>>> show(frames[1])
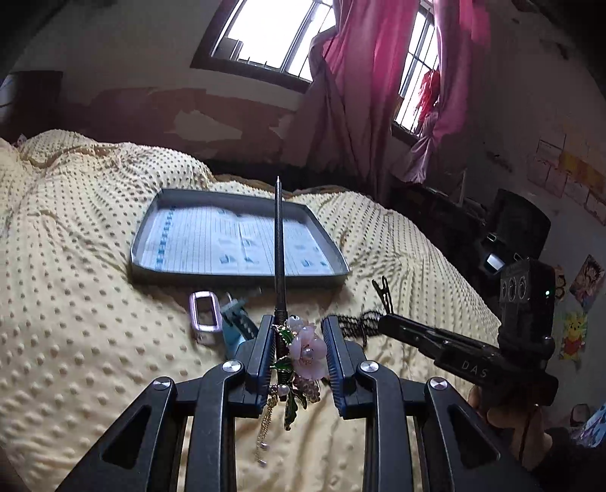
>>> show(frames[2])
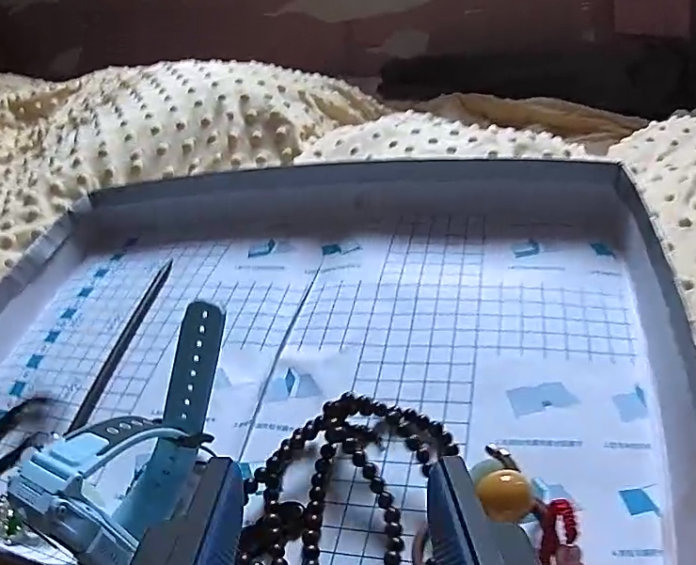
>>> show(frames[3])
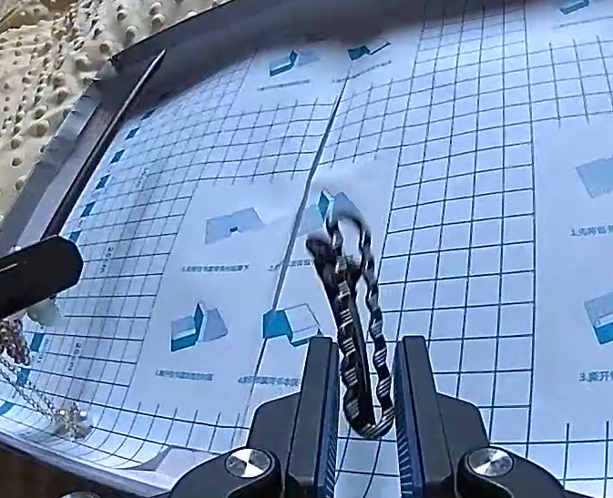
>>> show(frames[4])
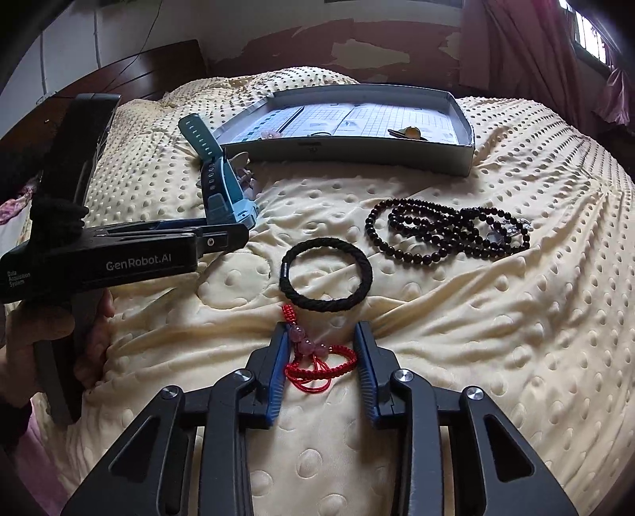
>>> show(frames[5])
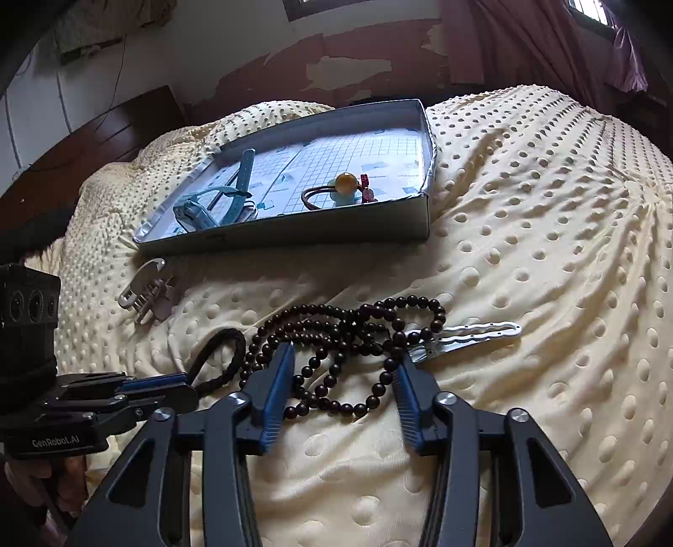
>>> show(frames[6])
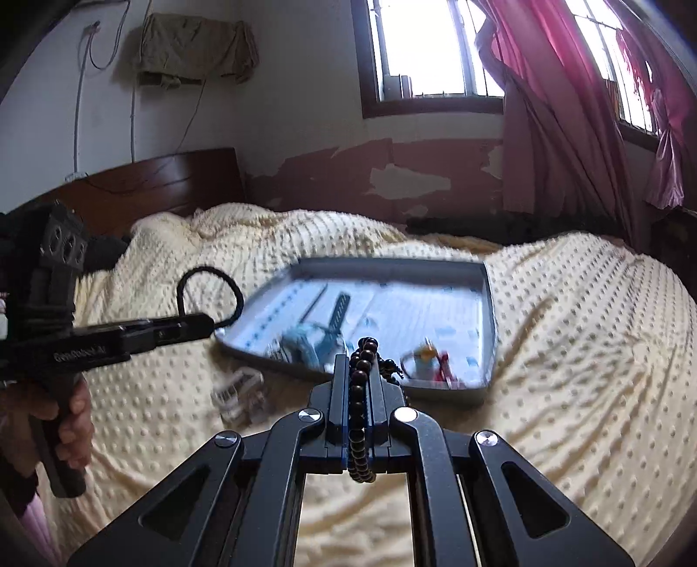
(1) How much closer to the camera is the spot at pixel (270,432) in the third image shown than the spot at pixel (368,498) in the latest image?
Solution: 2.5 inches.
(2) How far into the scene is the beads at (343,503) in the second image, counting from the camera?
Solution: Approx. 7.5 inches.
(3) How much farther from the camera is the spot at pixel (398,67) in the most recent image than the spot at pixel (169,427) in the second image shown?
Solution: 29.4 inches.
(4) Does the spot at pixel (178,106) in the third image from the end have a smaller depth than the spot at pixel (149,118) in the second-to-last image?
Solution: Yes.
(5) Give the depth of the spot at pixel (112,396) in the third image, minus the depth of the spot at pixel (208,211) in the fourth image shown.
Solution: 1.5 inches.
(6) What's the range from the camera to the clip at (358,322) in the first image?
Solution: Approx. 13.0 inches.
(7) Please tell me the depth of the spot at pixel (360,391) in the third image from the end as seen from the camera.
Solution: Approx. 3.4 inches.
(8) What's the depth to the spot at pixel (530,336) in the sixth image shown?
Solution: Approx. 10.6 inches.
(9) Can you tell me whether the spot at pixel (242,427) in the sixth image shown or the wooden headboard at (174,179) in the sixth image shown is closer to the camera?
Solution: The spot at pixel (242,427) in the sixth image shown.
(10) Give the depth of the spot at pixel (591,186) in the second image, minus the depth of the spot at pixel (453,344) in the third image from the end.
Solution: 7.6 inches.
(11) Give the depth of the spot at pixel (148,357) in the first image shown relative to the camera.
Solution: Approx. 6.9 inches.
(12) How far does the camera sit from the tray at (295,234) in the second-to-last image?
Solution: Approx. 6.8 inches.
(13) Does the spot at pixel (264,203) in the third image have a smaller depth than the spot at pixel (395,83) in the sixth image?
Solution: Yes.
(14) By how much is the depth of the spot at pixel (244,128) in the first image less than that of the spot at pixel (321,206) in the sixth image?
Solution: 12.7 inches.
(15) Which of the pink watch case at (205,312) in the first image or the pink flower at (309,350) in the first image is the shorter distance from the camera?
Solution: The pink flower.
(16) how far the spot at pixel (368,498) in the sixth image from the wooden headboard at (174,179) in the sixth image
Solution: Approx. 59.6 inches.
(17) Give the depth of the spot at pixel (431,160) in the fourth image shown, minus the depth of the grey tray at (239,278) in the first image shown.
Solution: -4.5 inches.
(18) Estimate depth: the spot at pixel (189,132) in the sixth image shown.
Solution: Approx. 43.0 inches.
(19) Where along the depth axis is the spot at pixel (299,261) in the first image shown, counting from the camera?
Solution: Approx. 16.8 inches.
